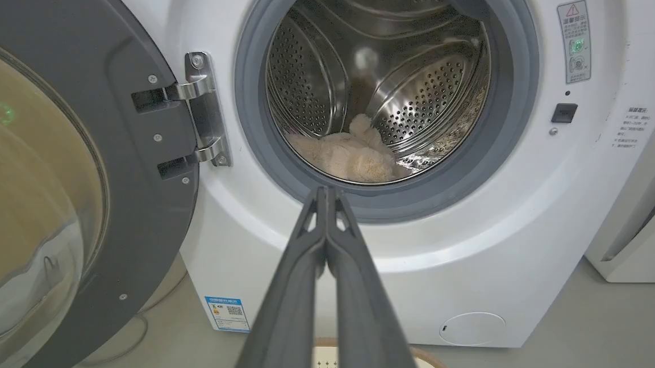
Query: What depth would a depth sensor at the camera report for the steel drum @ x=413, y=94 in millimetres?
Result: Around 666 mm.
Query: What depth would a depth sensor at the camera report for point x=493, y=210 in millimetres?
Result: Around 376 mm.
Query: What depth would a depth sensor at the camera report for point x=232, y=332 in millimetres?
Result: Around 596 mm.
